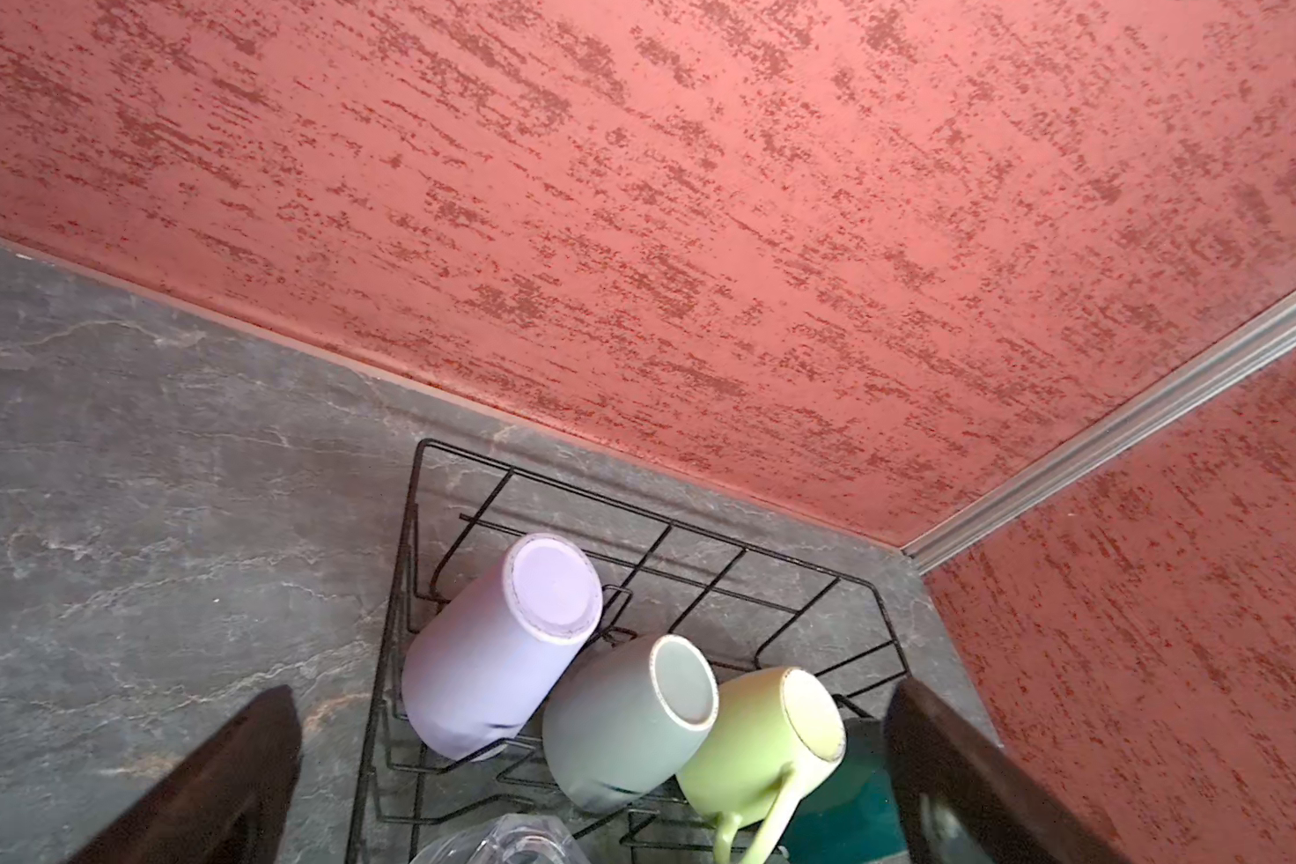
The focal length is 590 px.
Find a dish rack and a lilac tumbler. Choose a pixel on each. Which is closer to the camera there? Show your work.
Dish rack: at (764, 610), depth ≈ 64.0 cm
Lilac tumbler: at (494, 651), depth ≈ 31.5 cm
Comparison: 31.5 < 64.0
Answer: lilac tumbler
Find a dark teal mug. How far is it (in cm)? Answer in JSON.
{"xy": [846, 827], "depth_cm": 41.8}
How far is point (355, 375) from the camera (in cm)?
53.3
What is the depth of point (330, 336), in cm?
54.8
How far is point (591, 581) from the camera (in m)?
0.336
